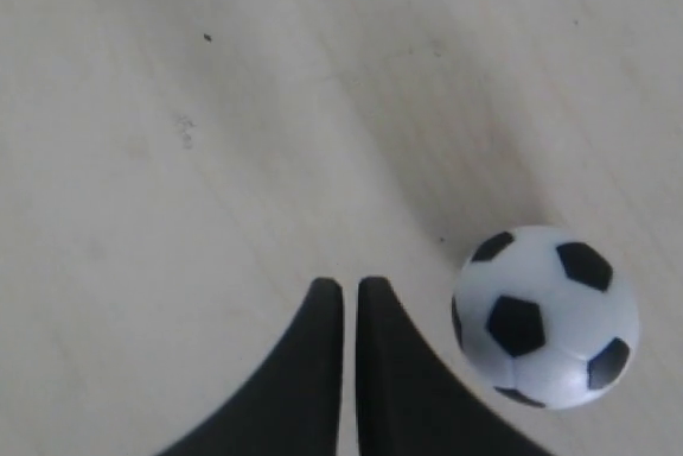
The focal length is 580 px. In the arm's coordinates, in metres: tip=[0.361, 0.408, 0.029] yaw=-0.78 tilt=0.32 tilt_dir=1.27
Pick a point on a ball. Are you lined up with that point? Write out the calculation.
Ball: at (547, 324)
Where the gripper would land: (362, 290)
Offset right in the picture ≈ 0.036 m
Offset up in the picture ≈ 0.006 m (as if seen from straight overhead; perspective puts the point's pixel below the landing spot)
Picture right, in the arm's axes = (cos(yaw), sin(yaw)) = (cos(-0.78), sin(-0.78)) = (0.711, -0.703)
Picture up, in the arm's axes = (-sin(yaw), cos(yaw)) = (0.703, 0.711)
Move = offset right × picture right + offset up × picture up = 0.036 × (0.711, -0.703) + 0.006 × (0.703, 0.711) = (0.030, -0.021) m
Target = tip + move = (0.361, 0.408) + (0.030, -0.021) = (0.391, 0.387) m
Distance to move = √(0.030² + (-0.021)²) = 0.037 m
Lined up (within 0.02 m)? 0.037 ≥ 0.02, so no
